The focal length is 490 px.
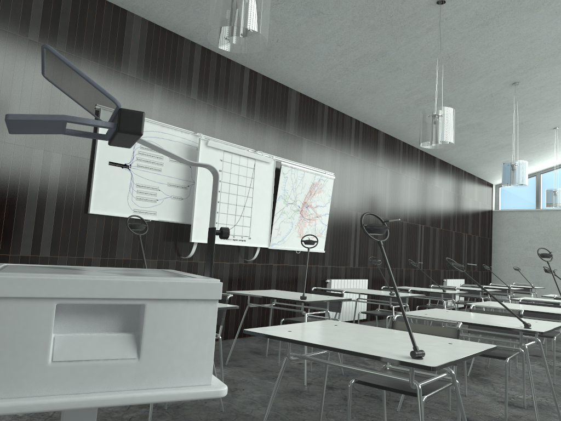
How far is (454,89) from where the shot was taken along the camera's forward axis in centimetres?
742

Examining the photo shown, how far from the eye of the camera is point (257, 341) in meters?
5.60

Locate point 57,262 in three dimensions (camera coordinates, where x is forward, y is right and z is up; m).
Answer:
(4.09, -1.87, -0.44)

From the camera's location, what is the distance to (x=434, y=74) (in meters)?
6.88

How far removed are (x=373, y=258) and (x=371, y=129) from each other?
2173mm

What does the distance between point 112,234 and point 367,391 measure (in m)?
2.61

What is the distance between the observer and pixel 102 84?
4.46 m

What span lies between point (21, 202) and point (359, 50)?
4179 millimetres

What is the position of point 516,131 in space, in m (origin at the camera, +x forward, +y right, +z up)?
(9.60, 4.66, 1.55)

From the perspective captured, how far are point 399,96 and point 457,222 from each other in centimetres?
480

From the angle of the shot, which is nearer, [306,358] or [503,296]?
[306,358]

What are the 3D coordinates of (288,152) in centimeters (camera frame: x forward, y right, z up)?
(649, 11, 77)

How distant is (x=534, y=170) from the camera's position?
1253cm

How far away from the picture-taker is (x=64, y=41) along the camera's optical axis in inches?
166

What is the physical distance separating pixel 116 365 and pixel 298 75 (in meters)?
5.67

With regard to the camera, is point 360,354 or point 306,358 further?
point 306,358

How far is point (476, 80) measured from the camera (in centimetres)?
726

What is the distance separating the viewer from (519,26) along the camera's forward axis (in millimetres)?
6080

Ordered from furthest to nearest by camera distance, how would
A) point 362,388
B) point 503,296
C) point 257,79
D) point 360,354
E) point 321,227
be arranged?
1. point 503,296
2. point 321,227
3. point 257,79
4. point 362,388
5. point 360,354

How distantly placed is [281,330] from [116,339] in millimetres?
1225

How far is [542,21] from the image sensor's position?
607 centimetres

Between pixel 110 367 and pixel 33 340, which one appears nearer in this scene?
pixel 33 340

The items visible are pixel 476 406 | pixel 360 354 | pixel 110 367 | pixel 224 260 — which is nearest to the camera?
pixel 110 367
